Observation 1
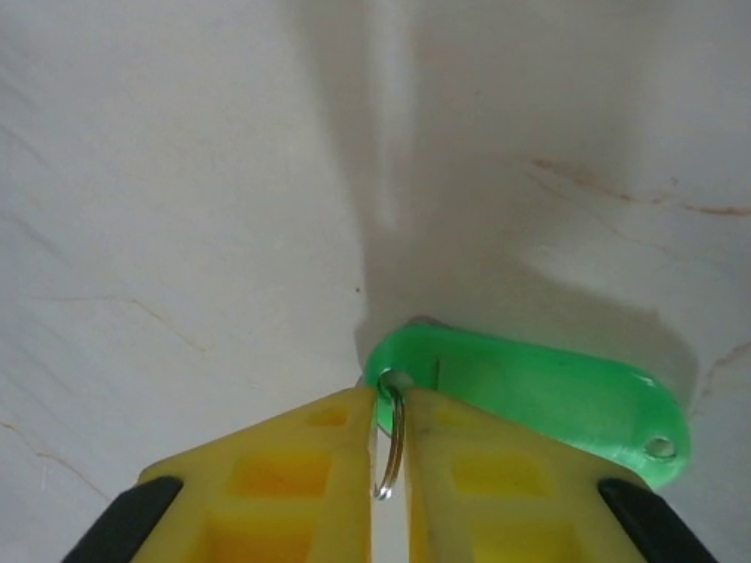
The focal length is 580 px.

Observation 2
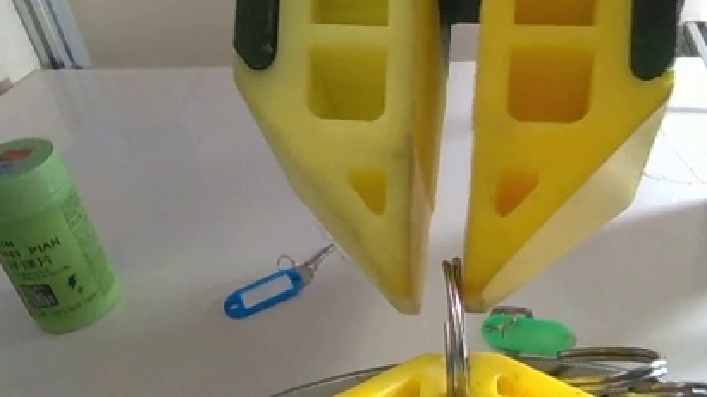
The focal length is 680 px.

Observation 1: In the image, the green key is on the right.
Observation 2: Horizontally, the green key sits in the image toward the right.
